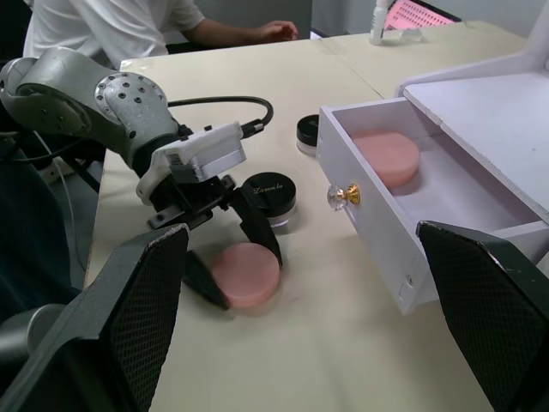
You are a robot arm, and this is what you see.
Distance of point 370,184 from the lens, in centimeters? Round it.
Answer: 19
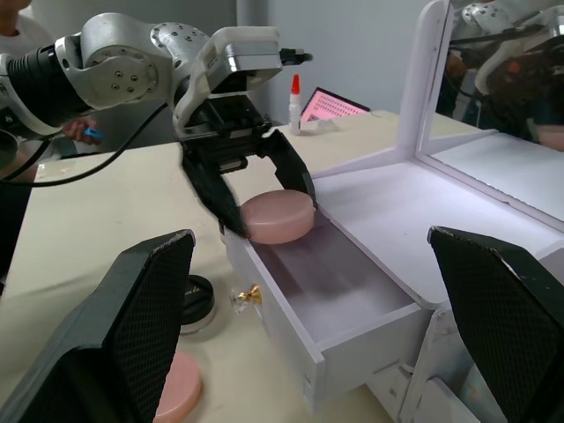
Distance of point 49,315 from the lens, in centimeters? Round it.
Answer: 32
